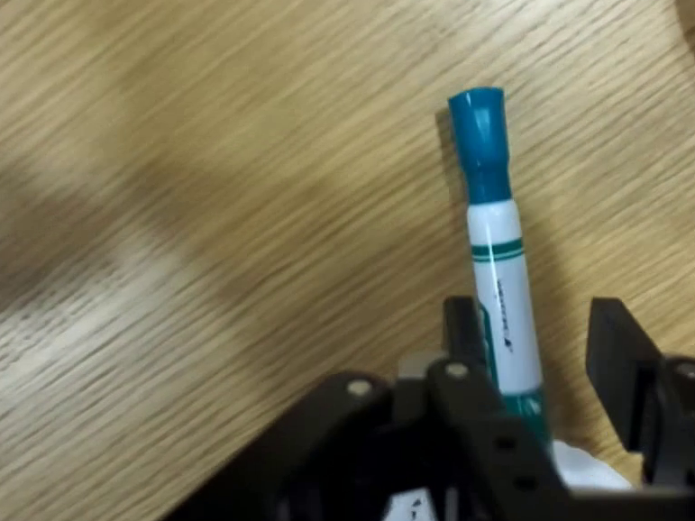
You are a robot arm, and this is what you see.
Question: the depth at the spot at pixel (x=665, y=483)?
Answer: The estimated depth of the spot at pixel (x=665, y=483) from the camera is 10.8 cm.

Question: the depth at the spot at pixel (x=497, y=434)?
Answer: The estimated depth of the spot at pixel (x=497, y=434) from the camera is 9.7 cm.

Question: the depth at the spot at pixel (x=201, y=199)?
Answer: The estimated depth of the spot at pixel (x=201, y=199) from the camera is 23.6 cm.

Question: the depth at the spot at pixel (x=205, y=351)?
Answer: The estimated depth of the spot at pixel (x=205, y=351) from the camera is 24.8 cm.

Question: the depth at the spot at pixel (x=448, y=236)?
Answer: The estimated depth of the spot at pixel (x=448, y=236) from the camera is 23.0 cm.

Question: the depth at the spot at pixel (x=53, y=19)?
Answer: The estimated depth of the spot at pixel (x=53, y=19) from the camera is 22.8 cm.

